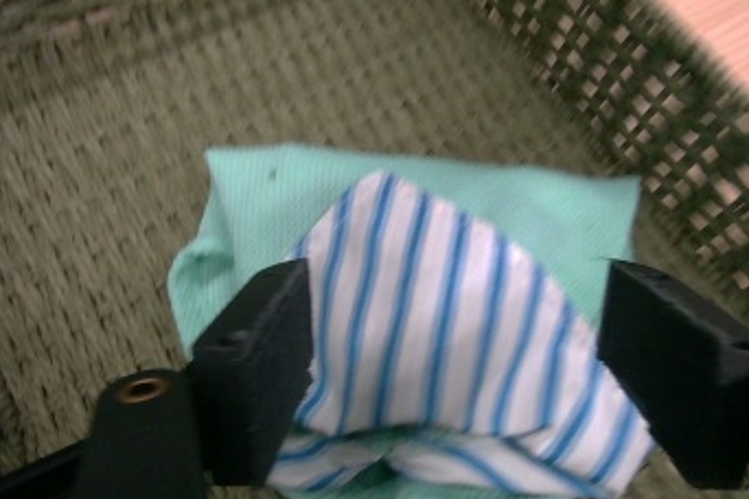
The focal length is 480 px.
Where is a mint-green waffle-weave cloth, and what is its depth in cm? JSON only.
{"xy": [561, 213], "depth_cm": 18.6}
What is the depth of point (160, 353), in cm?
17.8
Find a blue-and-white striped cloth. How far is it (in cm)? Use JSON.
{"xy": [456, 355], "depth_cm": 14.5}
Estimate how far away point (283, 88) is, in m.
0.220
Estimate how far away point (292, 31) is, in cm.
23.1
